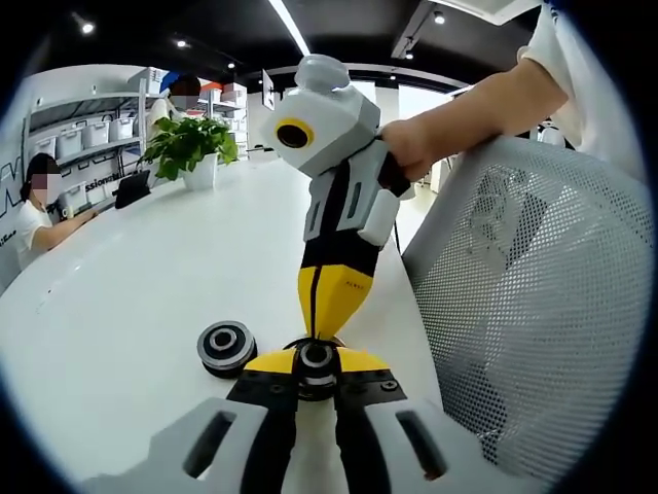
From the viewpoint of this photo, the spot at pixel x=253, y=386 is 6.9 cm away.
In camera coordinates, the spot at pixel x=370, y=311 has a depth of 18.4 cm.
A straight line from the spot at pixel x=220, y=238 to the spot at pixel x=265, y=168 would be 90.3 cm long.
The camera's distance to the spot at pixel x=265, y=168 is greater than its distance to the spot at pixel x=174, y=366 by 98.0 cm.
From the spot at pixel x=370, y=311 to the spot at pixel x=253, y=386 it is 13.3 cm.
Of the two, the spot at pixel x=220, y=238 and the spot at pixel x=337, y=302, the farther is the spot at pixel x=220, y=238.
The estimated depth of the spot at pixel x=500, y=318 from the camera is 12.0 cm.
